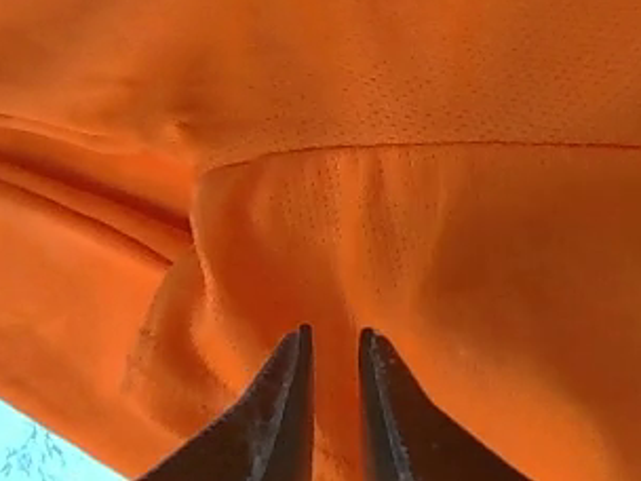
The range from the camera to point (346, 237) is 18.1cm.
The range from the camera to point (285, 74) is 18.5cm.
The range from the camera to point (578, 412) is 15.9cm.
The range from the camera to point (566, 77) is 14.2cm.
The range from the camera to point (159, 479) is 8.6cm.
The range from the camera to point (262, 205) is 19.2cm.
From the lens, point (403, 129) is about 16.7cm away.
A straight line from point (159, 479) to point (346, 237) would be 10.2cm long.
